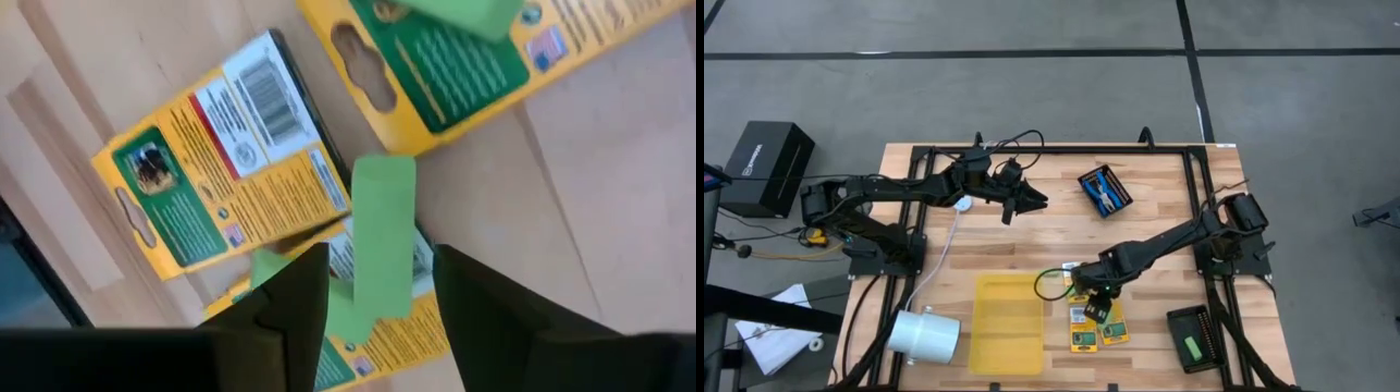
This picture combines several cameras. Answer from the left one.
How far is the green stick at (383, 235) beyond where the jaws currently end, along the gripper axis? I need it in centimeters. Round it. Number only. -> 1
